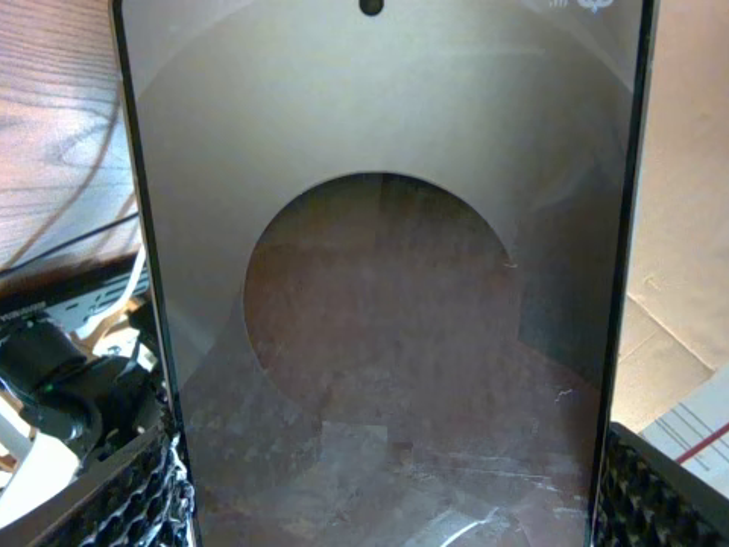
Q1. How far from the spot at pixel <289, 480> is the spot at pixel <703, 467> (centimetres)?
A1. 281.2

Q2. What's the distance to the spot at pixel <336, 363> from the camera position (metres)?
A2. 0.089

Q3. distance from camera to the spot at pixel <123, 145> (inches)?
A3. 18.3

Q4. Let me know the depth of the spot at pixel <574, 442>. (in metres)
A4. 0.086

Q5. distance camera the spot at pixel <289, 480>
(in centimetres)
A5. 9.6

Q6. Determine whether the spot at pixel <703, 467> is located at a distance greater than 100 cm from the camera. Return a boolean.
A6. true

